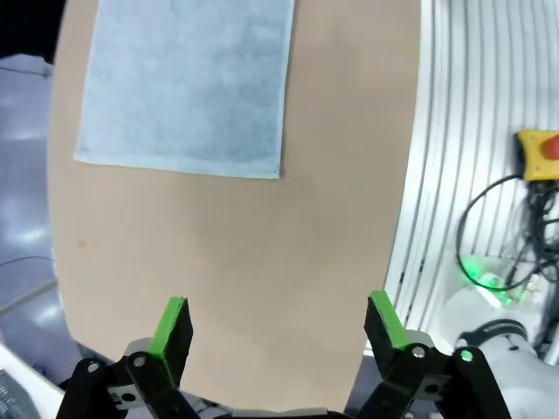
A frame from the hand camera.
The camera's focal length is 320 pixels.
From the camera's point of view, which is nearer: the spot at pixel (431, 235) or the spot at pixel (338, 270)?
(A) the spot at pixel (431, 235)
(B) the spot at pixel (338, 270)
B
Depth of the spot at pixel (79, 34) from the viewer?
(A) 0.162 m
(B) 0.257 m
(C) 0.408 m
C
Pick the farther one: the spot at pixel (468, 317) or the spot at pixel (7, 231).
(A) the spot at pixel (468, 317)
(B) the spot at pixel (7, 231)
B
